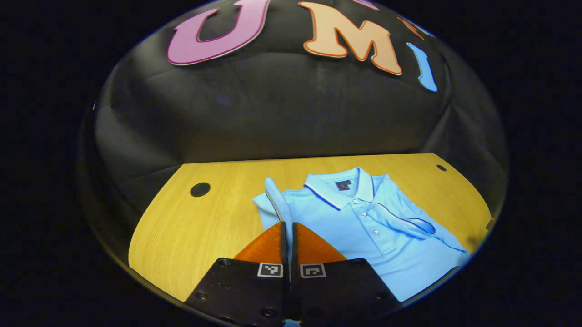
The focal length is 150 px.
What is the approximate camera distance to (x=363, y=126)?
13.91 inches

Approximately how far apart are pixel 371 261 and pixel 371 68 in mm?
464

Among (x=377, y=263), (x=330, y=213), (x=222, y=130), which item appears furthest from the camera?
(x=222, y=130)

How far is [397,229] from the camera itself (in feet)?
0.55

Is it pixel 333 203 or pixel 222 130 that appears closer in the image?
pixel 333 203

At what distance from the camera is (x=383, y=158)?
403 mm

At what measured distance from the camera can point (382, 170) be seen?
0.34 m

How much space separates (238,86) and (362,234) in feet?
1.29

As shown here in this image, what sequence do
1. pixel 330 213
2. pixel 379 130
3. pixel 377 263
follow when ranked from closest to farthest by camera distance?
pixel 377 263
pixel 330 213
pixel 379 130

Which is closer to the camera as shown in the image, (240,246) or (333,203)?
(240,246)

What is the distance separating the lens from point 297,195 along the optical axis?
26.8cm

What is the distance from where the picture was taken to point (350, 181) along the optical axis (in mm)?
307

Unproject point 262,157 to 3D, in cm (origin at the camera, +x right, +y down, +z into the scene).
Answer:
(-7.6, -3.1, 38.1)

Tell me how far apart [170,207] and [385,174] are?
500 mm

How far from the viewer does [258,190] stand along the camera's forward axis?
26.8 centimetres

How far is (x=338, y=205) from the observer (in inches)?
9.29

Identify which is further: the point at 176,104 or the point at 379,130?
the point at 379,130

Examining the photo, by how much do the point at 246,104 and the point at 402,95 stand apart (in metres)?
0.46

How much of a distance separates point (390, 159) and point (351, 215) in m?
0.31

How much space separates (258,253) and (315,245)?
4.3cm

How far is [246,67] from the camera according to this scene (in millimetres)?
231

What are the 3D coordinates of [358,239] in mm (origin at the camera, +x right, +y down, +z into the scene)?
(99, 119, 171)

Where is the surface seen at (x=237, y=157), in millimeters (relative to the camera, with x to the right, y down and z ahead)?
(-144, -31, 371)
